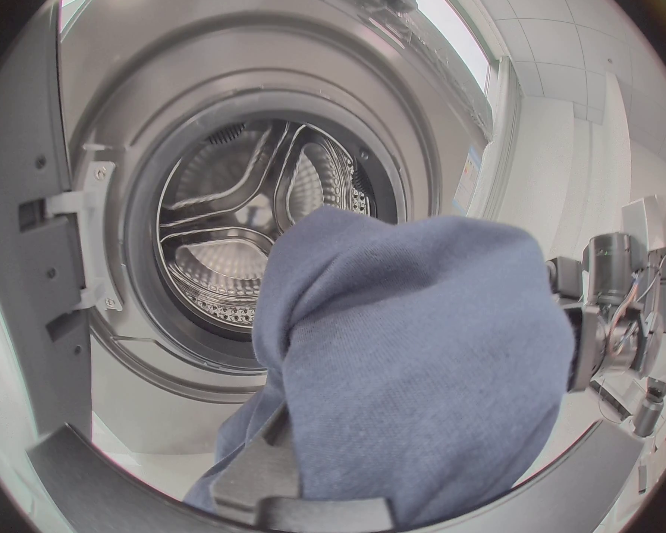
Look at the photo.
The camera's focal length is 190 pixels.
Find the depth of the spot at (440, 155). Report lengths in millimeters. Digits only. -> 223
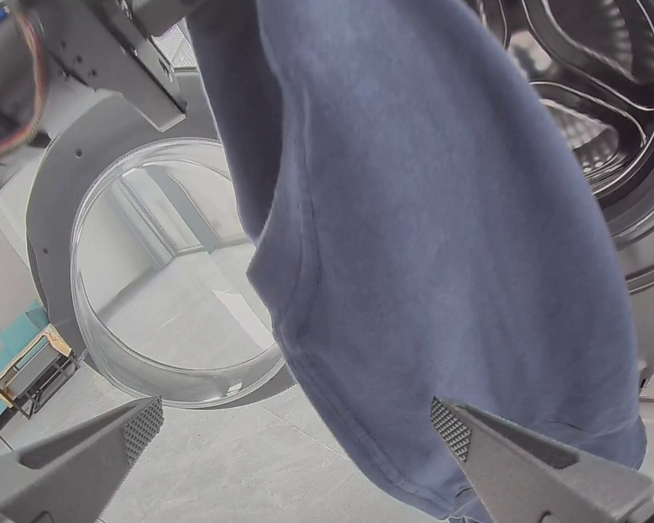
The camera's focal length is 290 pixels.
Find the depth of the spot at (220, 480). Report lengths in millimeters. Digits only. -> 547
